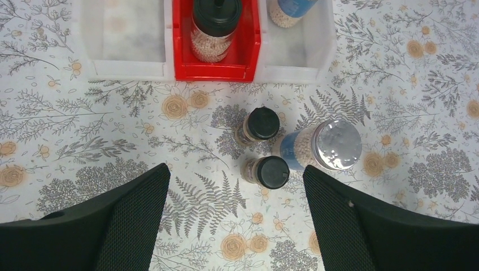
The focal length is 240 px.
Does the black domed cap seen at (217, 13) appear on the right-hand side relative to the gripper?
(A) Yes
(B) No
Answer:
(B)
From the wrist camera, does the dark jar seen at (258, 129) show up left or right of the gripper?
(A) left
(B) right
Answer:
(B)
How much do the fingers need to go left or right to get in line with the white bin seen at (298, 47)?
(A) right: 107 millimeters
(B) left: 107 millimeters
Answer:
(A)
